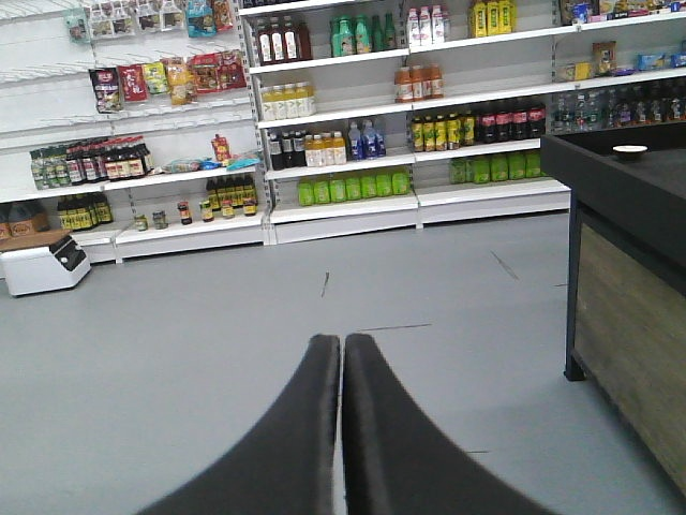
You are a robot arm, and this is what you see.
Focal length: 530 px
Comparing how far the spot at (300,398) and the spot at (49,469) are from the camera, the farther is the spot at (49,469).
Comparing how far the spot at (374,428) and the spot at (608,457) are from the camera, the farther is the spot at (608,457).
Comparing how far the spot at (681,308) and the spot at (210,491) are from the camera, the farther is the spot at (681,308).
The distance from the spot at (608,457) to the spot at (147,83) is 304 centimetres.
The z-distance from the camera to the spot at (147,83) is 323 centimetres.
